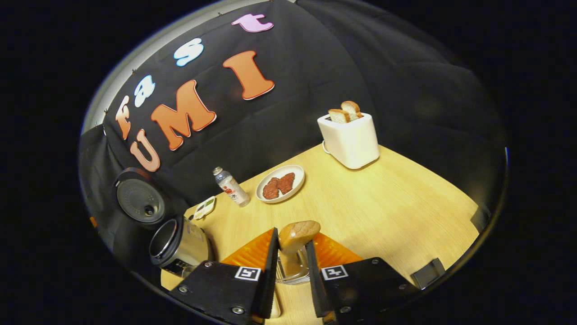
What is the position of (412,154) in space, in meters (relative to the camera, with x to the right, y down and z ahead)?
(0.634, -0.066, 0.546)

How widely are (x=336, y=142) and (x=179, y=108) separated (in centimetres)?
74.8

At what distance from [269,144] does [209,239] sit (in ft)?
1.76

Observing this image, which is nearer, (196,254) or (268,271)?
(268,271)

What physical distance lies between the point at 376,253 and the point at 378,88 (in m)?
0.75

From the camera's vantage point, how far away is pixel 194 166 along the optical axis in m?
0.67

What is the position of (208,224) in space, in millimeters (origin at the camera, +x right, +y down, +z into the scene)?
(-346, 284, 498)

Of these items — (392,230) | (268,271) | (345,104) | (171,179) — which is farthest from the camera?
(171,179)

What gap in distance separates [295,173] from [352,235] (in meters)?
0.33

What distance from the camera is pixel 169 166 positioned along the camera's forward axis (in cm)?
62.0

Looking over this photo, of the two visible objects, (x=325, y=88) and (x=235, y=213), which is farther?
(x=325, y=88)

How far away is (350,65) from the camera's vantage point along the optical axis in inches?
20.76

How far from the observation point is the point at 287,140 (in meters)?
0.68

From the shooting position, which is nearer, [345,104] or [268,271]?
[268,271]

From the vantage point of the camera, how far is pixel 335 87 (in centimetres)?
58.0

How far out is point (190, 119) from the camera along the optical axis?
1.836ft

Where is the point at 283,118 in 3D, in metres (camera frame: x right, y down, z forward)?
(-0.029, -0.240, 0.630)

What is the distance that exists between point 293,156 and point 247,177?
26.9cm

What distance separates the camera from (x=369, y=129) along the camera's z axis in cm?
32.0

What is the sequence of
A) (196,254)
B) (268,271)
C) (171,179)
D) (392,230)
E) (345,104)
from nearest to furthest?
(268,271)
(392,230)
(196,254)
(345,104)
(171,179)

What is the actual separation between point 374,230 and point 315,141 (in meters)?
0.56

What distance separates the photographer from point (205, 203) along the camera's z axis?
0.67 meters

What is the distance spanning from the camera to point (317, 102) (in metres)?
0.61
